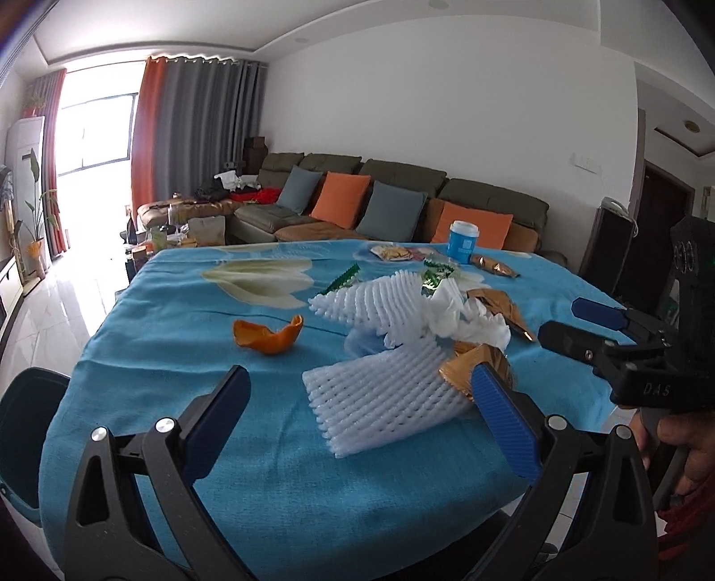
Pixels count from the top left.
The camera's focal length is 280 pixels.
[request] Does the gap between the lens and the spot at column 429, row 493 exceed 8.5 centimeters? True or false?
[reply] True.
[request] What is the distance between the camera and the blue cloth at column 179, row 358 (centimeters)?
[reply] 19.3
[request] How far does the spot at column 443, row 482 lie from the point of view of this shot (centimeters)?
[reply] 13.3
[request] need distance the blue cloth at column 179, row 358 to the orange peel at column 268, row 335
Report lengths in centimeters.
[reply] 8.5
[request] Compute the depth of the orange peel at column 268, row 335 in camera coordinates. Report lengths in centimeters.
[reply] 22.7
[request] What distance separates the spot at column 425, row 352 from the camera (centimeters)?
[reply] 22.0
